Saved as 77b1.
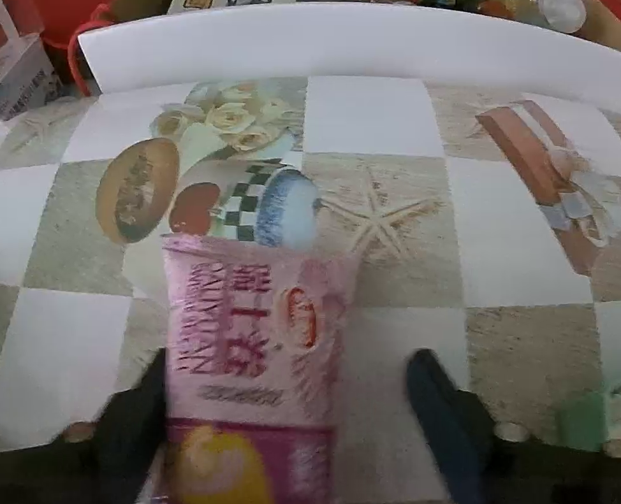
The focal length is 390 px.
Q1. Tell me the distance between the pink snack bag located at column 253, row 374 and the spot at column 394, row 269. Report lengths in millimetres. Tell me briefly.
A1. Approximately 69 millimeters.

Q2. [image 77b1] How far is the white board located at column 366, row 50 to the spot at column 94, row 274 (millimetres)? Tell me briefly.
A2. Around 176 millimeters, point to point.

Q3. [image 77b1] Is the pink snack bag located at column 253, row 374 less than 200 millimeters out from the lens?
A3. yes

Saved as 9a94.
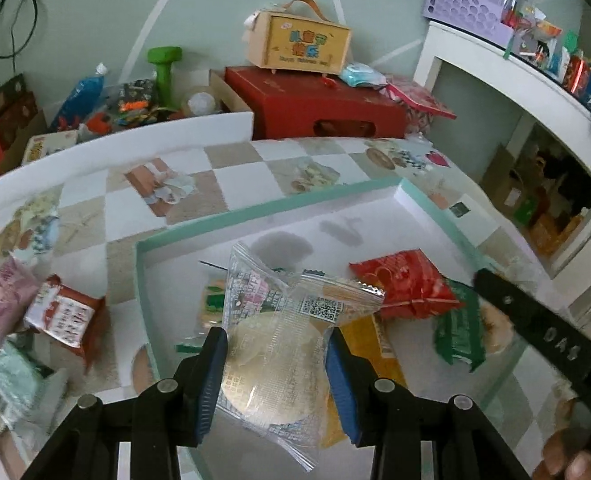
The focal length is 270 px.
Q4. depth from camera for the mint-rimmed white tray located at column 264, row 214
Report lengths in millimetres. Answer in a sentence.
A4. That's 233 millimeters.

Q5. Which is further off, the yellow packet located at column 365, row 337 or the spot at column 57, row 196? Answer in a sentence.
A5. The spot at column 57, row 196 is farther.

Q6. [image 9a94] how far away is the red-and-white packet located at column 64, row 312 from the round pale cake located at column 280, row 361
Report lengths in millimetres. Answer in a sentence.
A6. That's roughly 156 millimeters.

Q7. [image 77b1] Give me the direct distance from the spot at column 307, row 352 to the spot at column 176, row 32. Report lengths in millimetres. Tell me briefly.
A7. About 192 millimeters, straight-line.

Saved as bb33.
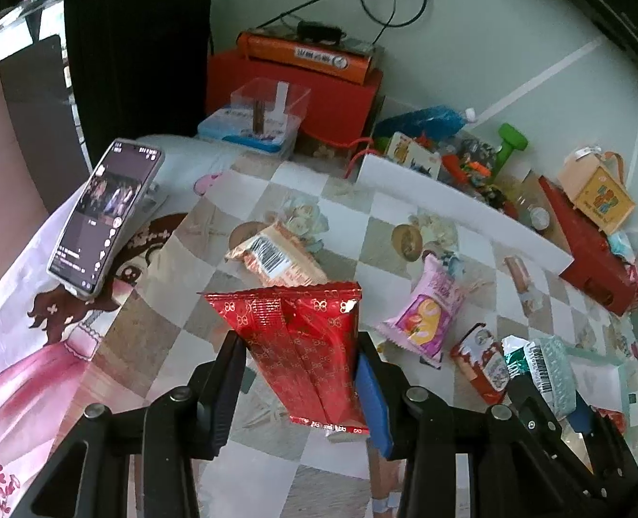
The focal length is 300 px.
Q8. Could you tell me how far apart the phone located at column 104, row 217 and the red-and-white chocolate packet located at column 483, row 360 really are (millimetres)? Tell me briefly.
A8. Roughly 379 millimeters.

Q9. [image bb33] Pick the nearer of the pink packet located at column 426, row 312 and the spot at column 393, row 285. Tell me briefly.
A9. Should be the pink packet located at column 426, row 312.

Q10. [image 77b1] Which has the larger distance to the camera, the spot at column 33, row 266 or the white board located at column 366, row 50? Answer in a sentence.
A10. The more distant is the white board located at column 366, row 50.

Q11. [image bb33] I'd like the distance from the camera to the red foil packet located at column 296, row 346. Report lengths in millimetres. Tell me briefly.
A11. Depth: 106 millimeters.

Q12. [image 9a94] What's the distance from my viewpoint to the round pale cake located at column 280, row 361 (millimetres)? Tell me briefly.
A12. Somewhere near 101 millimeters.

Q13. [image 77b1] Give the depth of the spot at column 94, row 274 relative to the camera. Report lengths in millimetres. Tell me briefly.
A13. Looks like 139 millimeters.

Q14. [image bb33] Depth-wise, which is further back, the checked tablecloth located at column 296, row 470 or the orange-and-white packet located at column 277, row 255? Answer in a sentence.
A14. The orange-and-white packet is further.

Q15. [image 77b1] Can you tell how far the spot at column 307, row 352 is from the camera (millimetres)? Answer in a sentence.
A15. Its depth is about 98 millimeters.

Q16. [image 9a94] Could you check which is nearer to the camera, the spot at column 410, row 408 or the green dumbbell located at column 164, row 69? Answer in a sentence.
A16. The spot at column 410, row 408 is in front.

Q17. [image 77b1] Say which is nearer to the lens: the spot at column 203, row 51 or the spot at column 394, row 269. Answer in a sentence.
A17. The spot at column 394, row 269 is nearer the lens.

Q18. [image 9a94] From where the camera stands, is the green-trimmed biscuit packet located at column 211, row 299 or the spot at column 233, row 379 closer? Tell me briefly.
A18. The spot at column 233, row 379.

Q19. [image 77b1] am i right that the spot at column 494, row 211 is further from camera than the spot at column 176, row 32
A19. no

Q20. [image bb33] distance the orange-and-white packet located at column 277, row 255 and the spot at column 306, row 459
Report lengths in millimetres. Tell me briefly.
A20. Somewhere around 161 millimeters.

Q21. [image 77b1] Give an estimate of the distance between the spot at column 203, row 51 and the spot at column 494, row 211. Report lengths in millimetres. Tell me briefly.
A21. Best guess: 174 millimeters.

